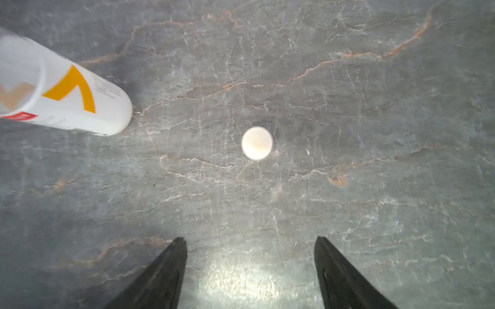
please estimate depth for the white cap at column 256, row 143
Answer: approximately 21.4 centimeters
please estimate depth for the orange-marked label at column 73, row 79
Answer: approximately 16.3 centimeters
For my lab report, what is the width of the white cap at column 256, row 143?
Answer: approximately 3.9 centimeters
